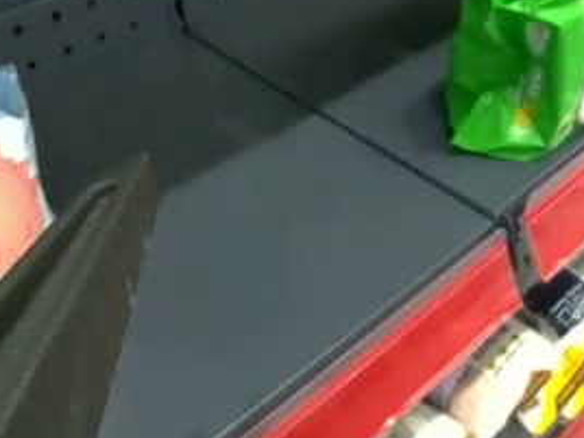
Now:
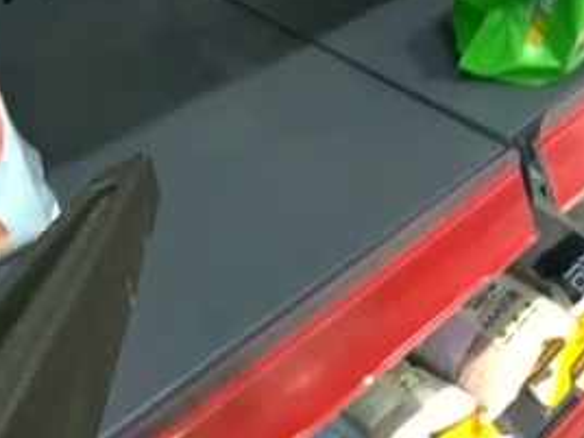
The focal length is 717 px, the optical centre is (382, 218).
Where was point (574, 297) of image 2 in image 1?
[560, 330]
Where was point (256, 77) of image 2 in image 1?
[265, 148]
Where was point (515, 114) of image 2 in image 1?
[503, 190]
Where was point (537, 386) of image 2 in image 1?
[524, 415]
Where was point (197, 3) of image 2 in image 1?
[208, 68]
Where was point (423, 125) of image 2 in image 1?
[420, 201]
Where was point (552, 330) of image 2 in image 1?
[539, 362]
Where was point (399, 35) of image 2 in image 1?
[397, 106]
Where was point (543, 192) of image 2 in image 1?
[527, 262]
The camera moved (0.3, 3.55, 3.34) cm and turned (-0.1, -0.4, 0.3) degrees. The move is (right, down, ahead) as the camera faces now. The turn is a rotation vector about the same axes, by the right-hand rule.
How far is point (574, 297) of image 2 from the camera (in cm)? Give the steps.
Match in image 1: (560, 330)
Lens distortion: small
Without the rotation = (560, 330) rotated by (0.1, 0.4, -0.3) degrees = (566, 328)
Shift in y = 328 − 297 = 31 px
Pixels from centre = 328 − 218 = 110 px
Depth = (focal length × move down − pixels from centre × move ahead) / shift = (717 × 3.55 − 110 × 3.34) / 31 = (2545.35 − 367.4) / 31 = 2177.95 / 31 = 70.3 cm
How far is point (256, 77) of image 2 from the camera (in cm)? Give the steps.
Match in image 1: (265, 148)
Lens distortion: small
Without the rotation = (265, 148) rotated by (0.1, 0.4, -0.3) degrees = (270, 147)
Shift in y = 147 − 77 = 70 px
Pixels from centre = 147 − 218 = -71 px
Depth = (focal length × move down − pixels from centre × move ahead) / shift = (717 × 3.55 − (-71) × 3.34) / 70 = (2545.35 − (-237.14)) / 70 = 2782.49 / 70 = 39.7 cm
